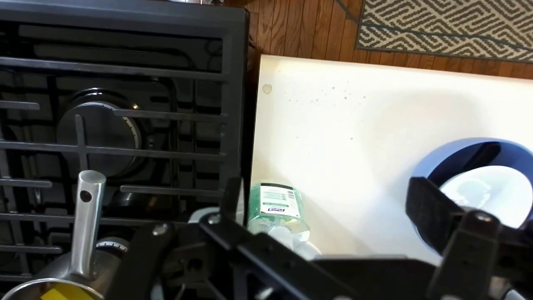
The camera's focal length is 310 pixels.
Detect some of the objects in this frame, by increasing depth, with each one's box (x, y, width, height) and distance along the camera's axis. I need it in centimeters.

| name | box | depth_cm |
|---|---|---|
| metal saucepan | [2, 170, 118, 130] | 35.9 |
| green hand sanitizer bottle | [248, 182, 62, 61] | 36.5 |
| white bowl | [440, 165, 93, 63] | 39.6 |
| black gas stove | [0, 0, 248, 293] | 41.6 |
| patterned rug | [357, 0, 176, 62] | 124.9 |

